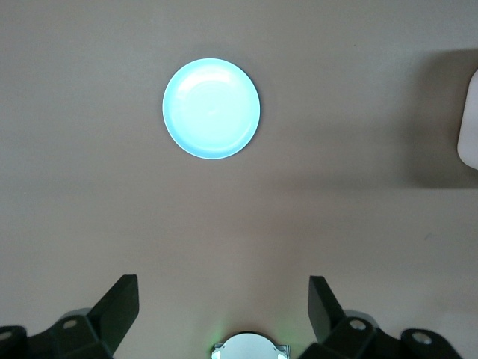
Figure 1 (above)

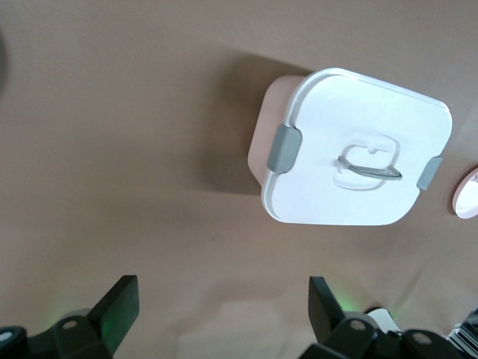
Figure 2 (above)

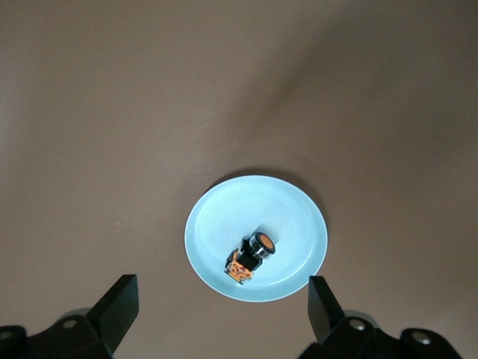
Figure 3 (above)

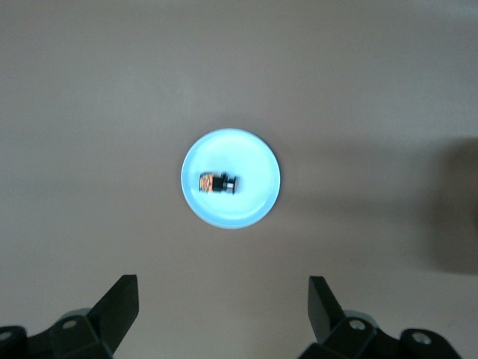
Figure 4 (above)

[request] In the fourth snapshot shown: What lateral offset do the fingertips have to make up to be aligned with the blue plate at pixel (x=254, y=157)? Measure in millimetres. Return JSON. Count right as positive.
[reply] {"right_mm": 34}
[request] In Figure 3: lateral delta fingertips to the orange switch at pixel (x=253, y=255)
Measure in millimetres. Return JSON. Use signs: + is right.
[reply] {"right_mm": 25}
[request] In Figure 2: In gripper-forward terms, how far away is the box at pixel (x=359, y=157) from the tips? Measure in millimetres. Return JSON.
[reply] {"value_mm": 287}
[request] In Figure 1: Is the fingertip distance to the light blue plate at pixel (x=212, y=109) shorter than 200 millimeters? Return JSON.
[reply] {"value": false}
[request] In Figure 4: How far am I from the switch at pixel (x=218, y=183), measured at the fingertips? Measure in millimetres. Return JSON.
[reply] {"value_mm": 372}
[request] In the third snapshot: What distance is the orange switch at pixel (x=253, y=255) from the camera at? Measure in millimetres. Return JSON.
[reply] {"value_mm": 369}
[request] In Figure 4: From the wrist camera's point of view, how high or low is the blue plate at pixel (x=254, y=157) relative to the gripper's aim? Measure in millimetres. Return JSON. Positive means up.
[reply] {"up_mm": 76}
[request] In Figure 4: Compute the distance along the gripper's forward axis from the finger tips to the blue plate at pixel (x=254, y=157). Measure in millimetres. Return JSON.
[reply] {"value_mm": 382}
